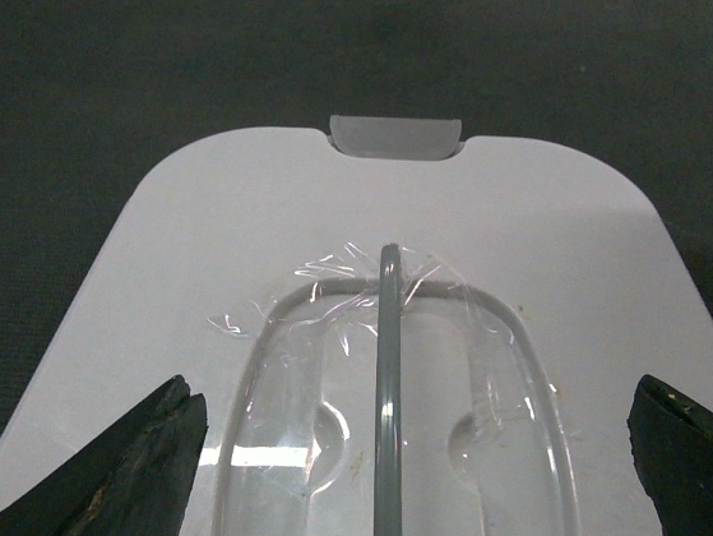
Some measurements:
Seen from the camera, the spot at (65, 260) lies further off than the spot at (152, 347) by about 6 centimeters.
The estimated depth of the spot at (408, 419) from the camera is 16 centimeters.
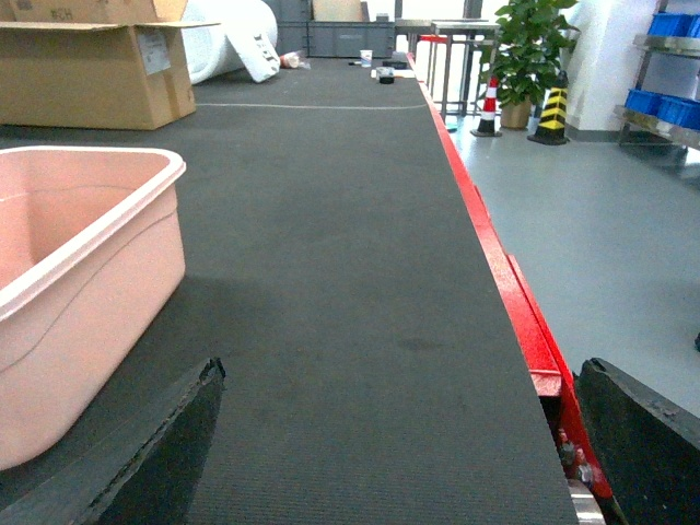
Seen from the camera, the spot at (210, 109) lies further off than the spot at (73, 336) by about 108 centimeters.
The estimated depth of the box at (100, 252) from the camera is 33 centimeters.
